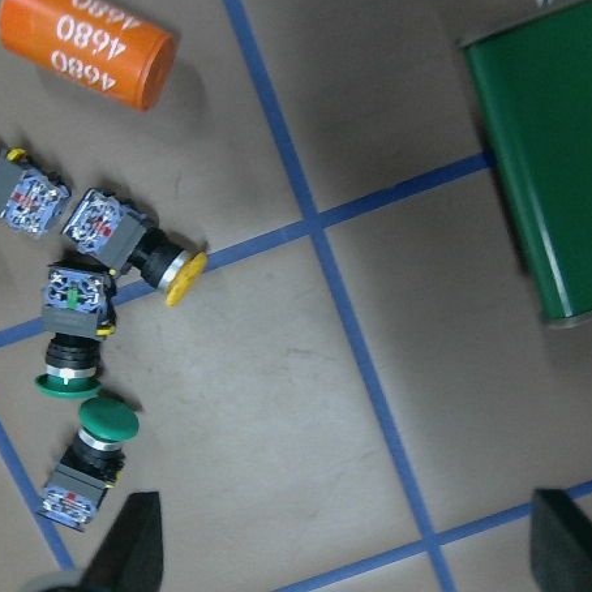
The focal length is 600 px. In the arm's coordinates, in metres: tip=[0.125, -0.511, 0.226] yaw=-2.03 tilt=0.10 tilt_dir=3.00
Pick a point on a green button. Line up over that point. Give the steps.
Green button: pixel (108, 419)
Going straight down, the gripper lands at: (309, 298)
Gap right in the picture ≈ -0.124 m
Gap up in the picture ≈ -0.067 m
Picture right, in the arm's axes = (cos(yaw), sin(yaw)) = (cos(-2.03), sin(-2.03)) = (-0.443, -0.896)
Picture up, in the arm's axes = (-sin(yaw), cos(yaw)) = (0.896, -0.443)
Move = gap right × picture right + gap up × picture up = -0.124 × (-0.443, -0.896) + (-0.067) × (0.896, -0.443) = (-0.005, 0.141) m
Goal = tip + move = (0.125, -0.511) + (-0.005, 0.141) = (0.120, -0.370) m
Length of the move = √((-0.005)² + 0.141²) = 0.141 m
Lined up already (within 0.02 m)? 0.141 ≥ 0.02, so no
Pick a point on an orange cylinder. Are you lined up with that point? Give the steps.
Orange cylinder: pixel (56, 25)
Going straight down, the gripper lands at: (309, 298)
Gap right in the picture ≈ -0.129 m
Gap up in the picture ≈ 0.155 m
Picture right, in the arm's axes = (cos(yaw), sin(yaw)) = (cos(-2.03), sin(-2.03)) = (-0.443, -0.896)
Picture up, in the arm's axes = (-sin(yaw), cos(yaw)) = (0.896, -0.443)
Move = gap right × picture right + gap up × picture up = -0.129 × (-0.443, -0.896) + 0.155 × (0.896, -0.443) = (0.196, 0.047) m
Goal = tip + move = (0.125, -0.511) + (0.196, 0.047) = (0.321, -0.464) m
Length of the move = √(0.196² + 0.047²) = 0.202 m
Lined up (within 0.02 m)? 0.202 ≥ 0.02, so no
